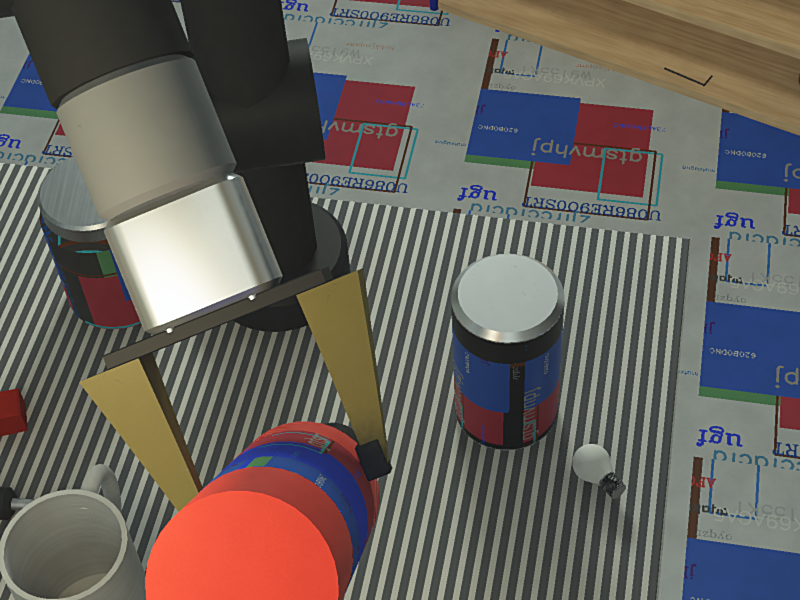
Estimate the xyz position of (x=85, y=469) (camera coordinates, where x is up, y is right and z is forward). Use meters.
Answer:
(-0.108, -0.201, 0.934)

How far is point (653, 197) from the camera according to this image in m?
2.148

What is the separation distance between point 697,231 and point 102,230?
1.331 metres

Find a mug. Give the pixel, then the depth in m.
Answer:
(73, 546), 0.853 m

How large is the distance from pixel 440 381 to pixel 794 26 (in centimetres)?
136.1

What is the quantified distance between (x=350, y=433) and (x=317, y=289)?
0.136 metres

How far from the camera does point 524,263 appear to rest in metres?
0.864

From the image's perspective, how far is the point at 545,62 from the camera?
92.02 inches

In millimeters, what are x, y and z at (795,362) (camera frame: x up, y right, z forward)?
(-83, 527, 1953)

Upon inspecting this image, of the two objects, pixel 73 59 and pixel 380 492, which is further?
pixel 380 492

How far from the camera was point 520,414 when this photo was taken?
89.2 centimetres

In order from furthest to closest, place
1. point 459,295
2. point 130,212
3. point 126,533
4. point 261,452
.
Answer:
1. point 459,295
2. point 126,533
3. point 130,212
4. point 261,452

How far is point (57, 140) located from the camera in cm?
228.2

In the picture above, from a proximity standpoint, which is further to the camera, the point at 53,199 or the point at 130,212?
the point at 53,199

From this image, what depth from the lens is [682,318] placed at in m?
0.986

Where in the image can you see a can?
[507,350]

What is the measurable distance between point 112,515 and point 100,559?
2.79 inches

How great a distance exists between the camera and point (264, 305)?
1.797ft

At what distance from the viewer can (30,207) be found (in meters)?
1.078
